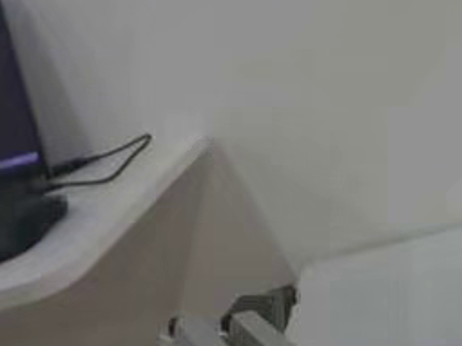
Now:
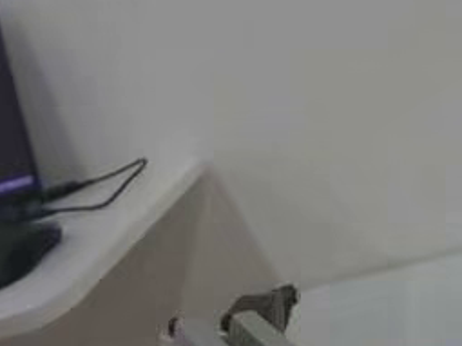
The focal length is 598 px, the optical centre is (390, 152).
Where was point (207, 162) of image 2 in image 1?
[211, 136]
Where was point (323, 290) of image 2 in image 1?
[327, 265]
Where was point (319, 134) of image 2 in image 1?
[323, 108]
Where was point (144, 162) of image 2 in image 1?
[148, 137]
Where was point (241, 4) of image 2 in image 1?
out of view
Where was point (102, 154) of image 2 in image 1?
[107, 130]
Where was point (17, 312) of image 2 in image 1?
[24, 281]
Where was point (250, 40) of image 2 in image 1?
[253, 13]
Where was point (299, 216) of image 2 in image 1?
[304, 191]
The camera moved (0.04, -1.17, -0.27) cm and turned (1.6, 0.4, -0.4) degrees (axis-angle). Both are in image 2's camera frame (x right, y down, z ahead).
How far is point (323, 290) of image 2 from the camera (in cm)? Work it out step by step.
Same point in image 1: (327, 265)
Lens distortion: small
Corrected for the turn = (327, 265) rotated by (-1.6, -0.4, 0.4) degrees = (322, 282)
Shift in y = 282 − 290 = -8 px, too small to triangulate
Estimated depth ≈ 75.8 cm
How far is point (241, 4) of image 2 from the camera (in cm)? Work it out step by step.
Same point in image 1: out of view, so can't triangulate
Estimated depth ≈ 68.6 cm
